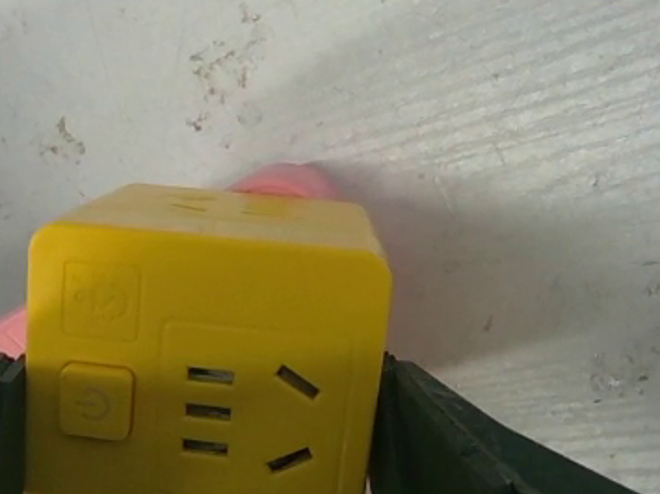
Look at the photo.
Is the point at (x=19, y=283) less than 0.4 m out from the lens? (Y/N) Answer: Y
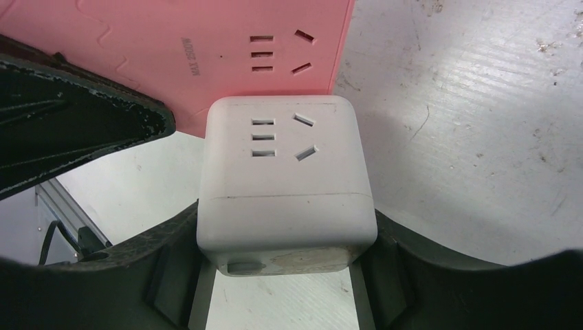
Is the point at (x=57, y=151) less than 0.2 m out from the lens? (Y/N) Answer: Y
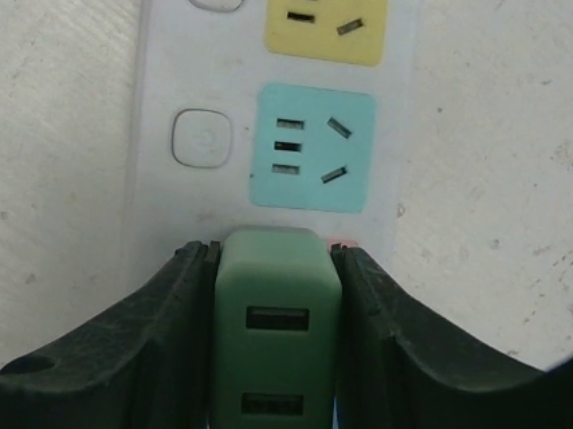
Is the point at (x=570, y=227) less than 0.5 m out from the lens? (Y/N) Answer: Y
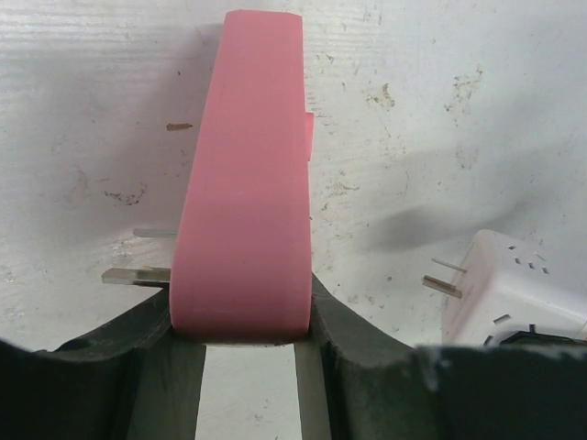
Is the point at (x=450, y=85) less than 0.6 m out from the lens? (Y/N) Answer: Y
